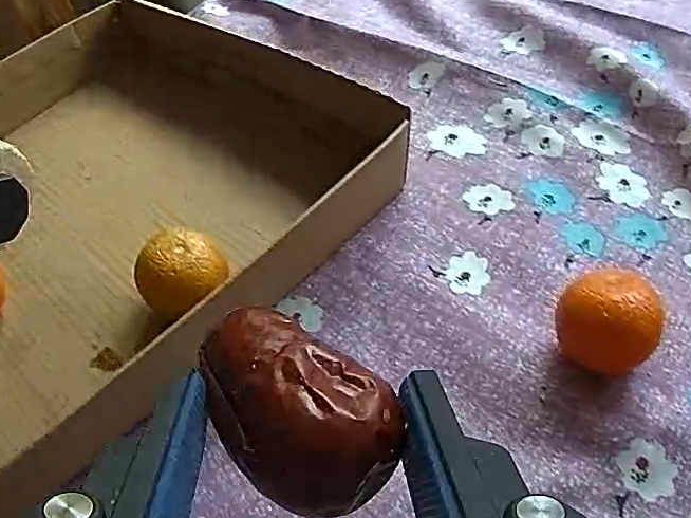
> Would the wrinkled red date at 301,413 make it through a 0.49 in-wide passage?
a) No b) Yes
a
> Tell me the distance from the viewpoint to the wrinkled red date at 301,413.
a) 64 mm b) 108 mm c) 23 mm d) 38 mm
b
